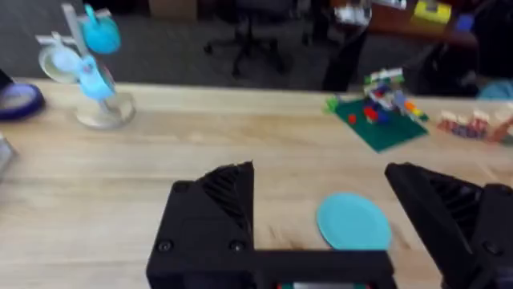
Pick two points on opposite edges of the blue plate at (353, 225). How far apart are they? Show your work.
Real size ≈ 11.3 cm
Opposite edges: (317, 221), (387, 221)
Size in the image = 387 - 317 = 70 px
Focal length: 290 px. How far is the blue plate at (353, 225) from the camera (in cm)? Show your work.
Depth = focal length × real size / size in the image = 290 × 11.3 / 70 = 46.8 cm
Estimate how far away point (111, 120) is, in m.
0.553
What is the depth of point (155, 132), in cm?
55.6
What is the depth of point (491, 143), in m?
0.642
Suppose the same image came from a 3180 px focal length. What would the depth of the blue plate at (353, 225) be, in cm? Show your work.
Depth = focal length × real size / size in the image = 3180 × 11.3 / 70 = 513.3 cm
